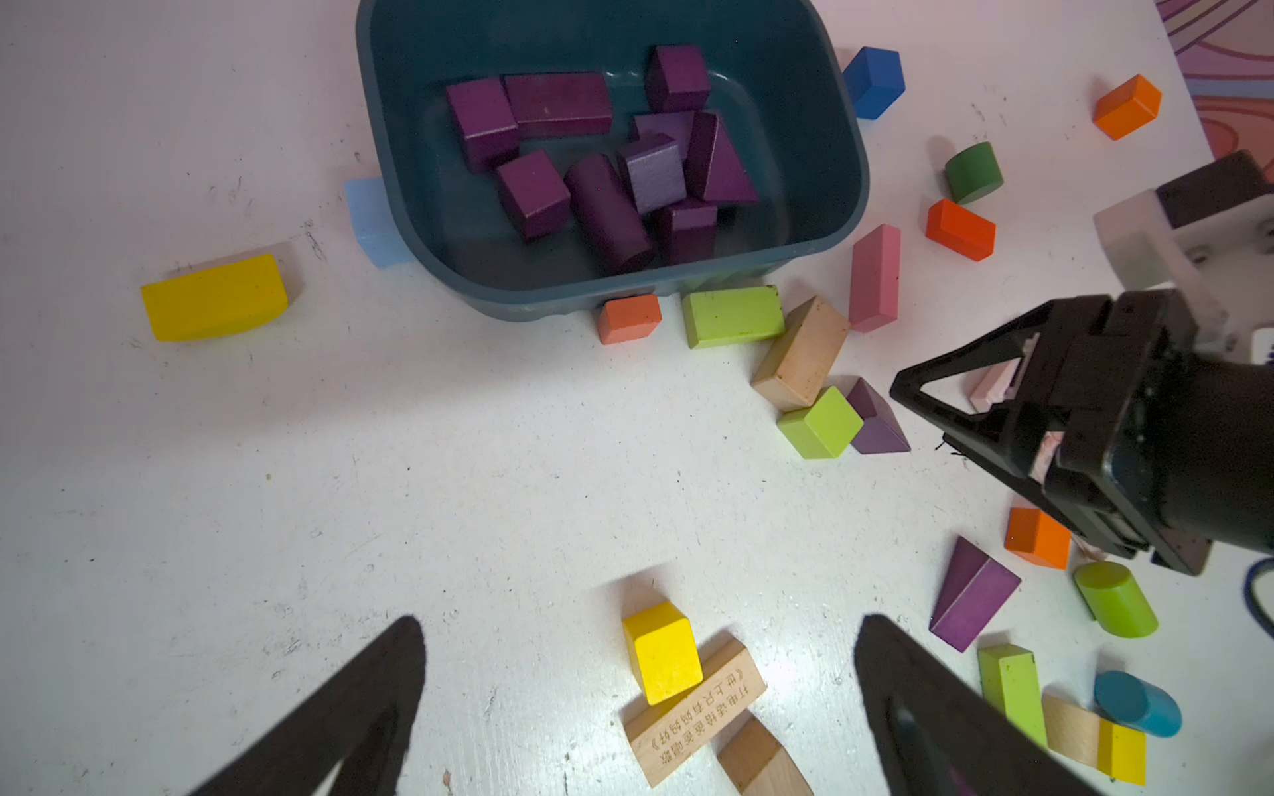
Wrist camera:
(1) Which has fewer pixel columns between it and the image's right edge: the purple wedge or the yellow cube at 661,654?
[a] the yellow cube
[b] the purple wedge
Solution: [b] the purple wedge
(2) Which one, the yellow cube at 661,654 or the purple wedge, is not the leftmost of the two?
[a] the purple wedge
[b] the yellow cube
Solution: [a] the purple wedge
